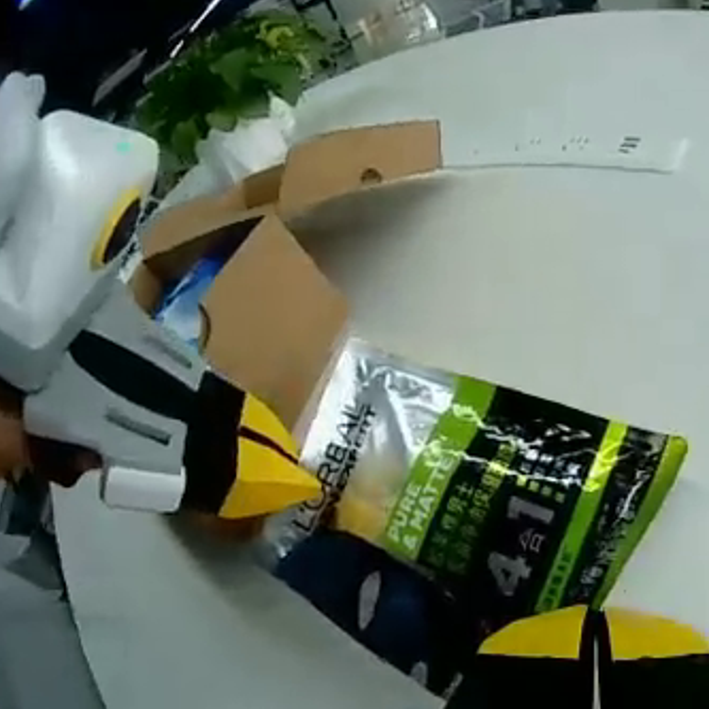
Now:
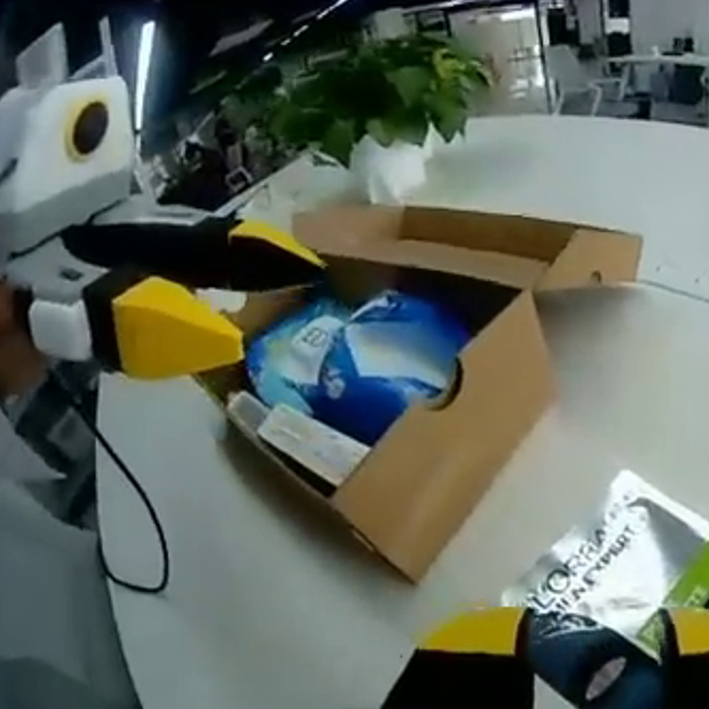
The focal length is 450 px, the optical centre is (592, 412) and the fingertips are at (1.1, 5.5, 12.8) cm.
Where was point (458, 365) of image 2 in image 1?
[203, 311]
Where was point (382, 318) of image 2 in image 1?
[180, 291]
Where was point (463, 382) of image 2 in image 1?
[211, 326]
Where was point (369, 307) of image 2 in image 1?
[179, 285]
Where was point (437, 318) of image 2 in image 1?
[212, 271]
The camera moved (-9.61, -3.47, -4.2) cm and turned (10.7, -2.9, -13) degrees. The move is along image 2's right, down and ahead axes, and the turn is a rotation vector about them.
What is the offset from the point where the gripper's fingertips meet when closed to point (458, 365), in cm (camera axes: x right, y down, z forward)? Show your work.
Same point in image 1: (203, 311)
Lens distortion: too large to triangulate
Depth by eye ≈ 20.7 cm
Right of the camera ≈ -6.4 cm
Down from the camera ≈ -2.3 cm
Offset = (right, down, depth) - fingertips = (-6.4, -2.3, 20.7) - (1.1, 5.5, 12.8) = (-7.5, -7.8, 7.9) cm
Would the fingertips close on that exact spot? no
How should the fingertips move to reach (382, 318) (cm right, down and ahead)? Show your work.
Same point in image 1: (180, 291)
Lens distortion: too large to triangulate
Depth by eye ≈ 25.6 cm
Right of the camera ≈ -13.2 cm
Down from the camera ≈ -5.9 cm
Offset = (right, down, depth) - fingertips = (-13.2, -5.9, 25.6) - (1.1, 5.5, 12.8) = (-14.3, -11.4, 12.8) cm
Would the fingertips close on that exact spot? no
